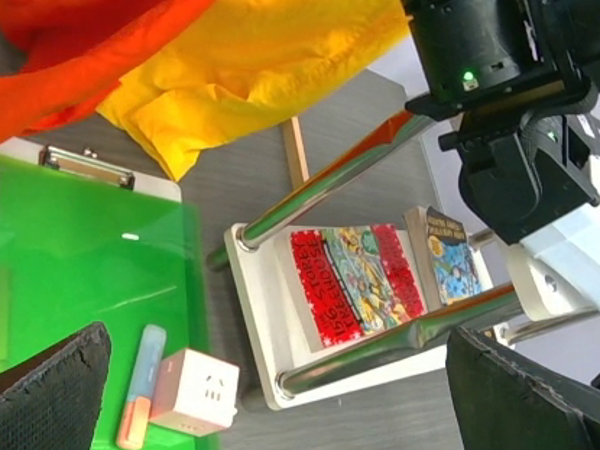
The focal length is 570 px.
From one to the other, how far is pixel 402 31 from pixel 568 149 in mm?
234

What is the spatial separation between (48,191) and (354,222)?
45.3cm

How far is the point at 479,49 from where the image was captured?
0.294 metres

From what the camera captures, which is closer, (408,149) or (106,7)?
(106,7)

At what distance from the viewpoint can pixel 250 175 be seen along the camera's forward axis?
2.464ft

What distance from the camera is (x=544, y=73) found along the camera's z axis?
292 mm

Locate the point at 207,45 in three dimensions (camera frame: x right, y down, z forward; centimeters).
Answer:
(-10.1, -19.5, 63.3)

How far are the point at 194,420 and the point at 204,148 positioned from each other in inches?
12.80

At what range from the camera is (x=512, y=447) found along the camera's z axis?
0.348 feet

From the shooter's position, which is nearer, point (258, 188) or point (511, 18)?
point (511, 18)

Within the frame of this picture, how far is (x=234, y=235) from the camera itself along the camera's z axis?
599mm

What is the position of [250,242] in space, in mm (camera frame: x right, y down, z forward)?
(-52, 19, 596)

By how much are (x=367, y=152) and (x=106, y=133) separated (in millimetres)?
309

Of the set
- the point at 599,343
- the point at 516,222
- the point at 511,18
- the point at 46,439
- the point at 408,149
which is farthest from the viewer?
the point at 408,149

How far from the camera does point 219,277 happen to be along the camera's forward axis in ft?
2.105

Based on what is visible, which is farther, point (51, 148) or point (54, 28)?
point (51, 148)

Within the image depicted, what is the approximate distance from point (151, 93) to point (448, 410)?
59.4 centimetres

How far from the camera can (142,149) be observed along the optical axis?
0.650m

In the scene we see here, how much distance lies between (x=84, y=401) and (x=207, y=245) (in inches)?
20.78

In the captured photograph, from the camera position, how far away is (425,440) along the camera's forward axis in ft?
2.472

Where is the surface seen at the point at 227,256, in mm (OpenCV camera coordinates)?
(-80, 36, 628)

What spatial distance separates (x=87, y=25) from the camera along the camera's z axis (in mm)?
478

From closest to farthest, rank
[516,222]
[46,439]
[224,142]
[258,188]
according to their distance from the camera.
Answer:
[46,439]
[516,222]
[224,142]
[258,188]
